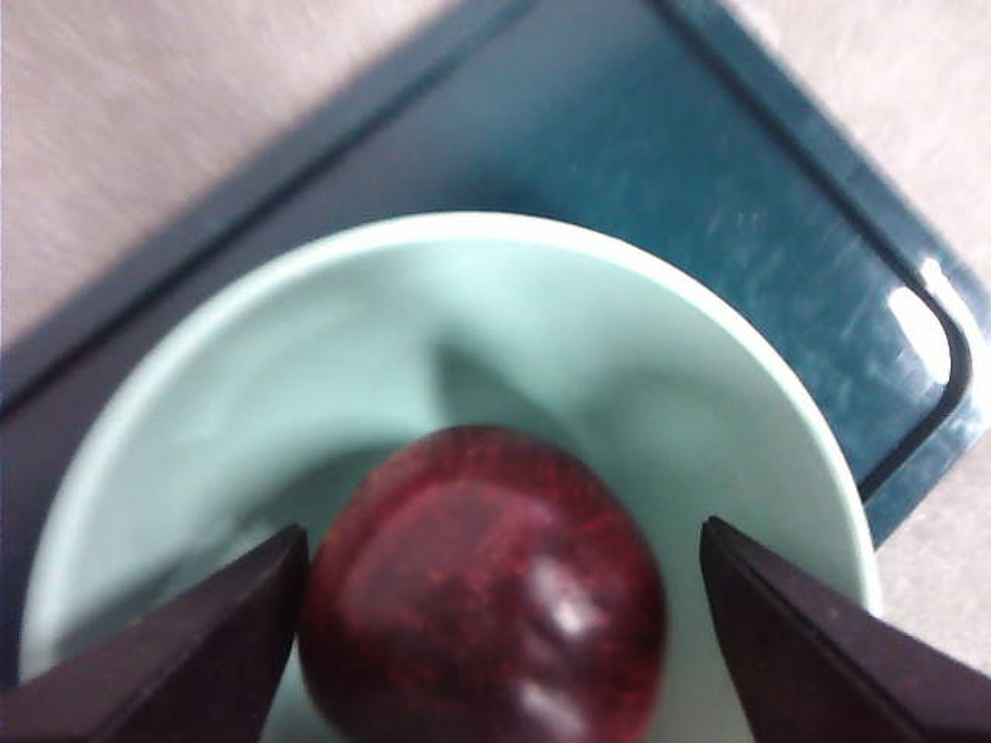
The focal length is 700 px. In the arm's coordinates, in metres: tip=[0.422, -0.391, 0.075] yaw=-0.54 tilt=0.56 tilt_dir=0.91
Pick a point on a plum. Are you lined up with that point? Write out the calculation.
Plum: pixel (483, 592)
Spot straight below the gripper: (512, 541)
Offset right in the image: about -0.006 m
Offset up in the image: about -0.006 m
Image right, in the arm's axes = (cos(yaw), sin(yaw)) = (cos(-0.54), sin(-0.54)) = (0.858, -0.514)
Image up, in the arm's axes = (-sin(yaw), cos(yaw)) = (0.514, 0.858)
Move = offset right * image right + offset up * image up = -0.006 * (0.858, -0.514) + (-0.006) * (0.514, 0.858) = (-0.008, -0.002) m
Target = tip + move = (0.422, -0.391) + (-0.008, -0.002) = (0.414, -0.393) m
Distance to move = sqrt((-0.008)^2 + (-0.002)^2) = 0.008 m
Lined up (within 0.02 m)? 0.008 < 0.02, so yes
